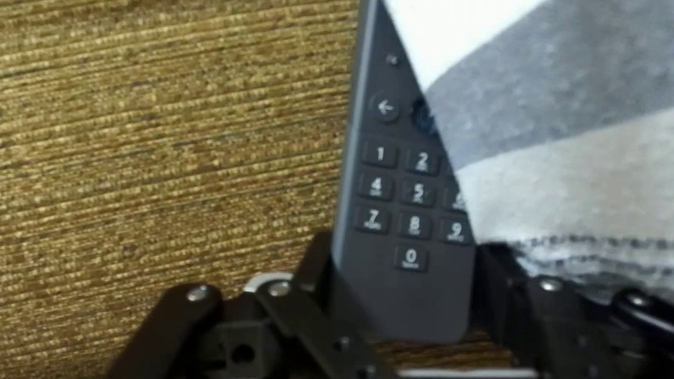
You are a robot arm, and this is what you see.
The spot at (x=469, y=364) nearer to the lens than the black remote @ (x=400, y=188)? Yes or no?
no
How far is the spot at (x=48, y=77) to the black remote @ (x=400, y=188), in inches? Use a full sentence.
The actual distance between the spot at (x=48, y=77) and the black remote @ (x=400, y=188) is close to 4.6 inches.
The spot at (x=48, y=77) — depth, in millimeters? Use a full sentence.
Relative to the camera, the spot at (x=48, y=77) sits at a depth of 157 millimeters.
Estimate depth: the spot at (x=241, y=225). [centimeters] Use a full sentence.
From the viewpoint of this photo, the spot at (x=241, y=225) is 17.2 centimeters away.
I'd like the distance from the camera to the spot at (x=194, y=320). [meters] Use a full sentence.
The spot at (x=194, y=320) appears at a camera distance of 0.106 meters.
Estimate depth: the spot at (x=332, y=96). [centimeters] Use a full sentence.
The estimated depth of the spot at (x=332, y=96) from the camera is 17.2 centimeters.
